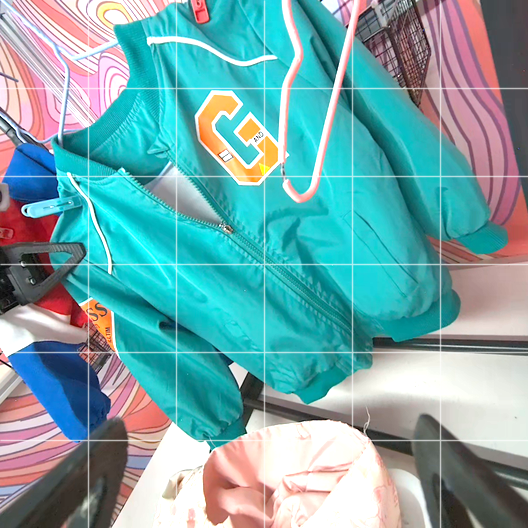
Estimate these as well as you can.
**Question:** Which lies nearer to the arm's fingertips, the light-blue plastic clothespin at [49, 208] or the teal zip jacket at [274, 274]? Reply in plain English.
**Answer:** The fingertips lie closer to one of the light-blue plastic clothespin at [49, 208] and the teal zip jacket at [274, 274]: the teal zip jacket.

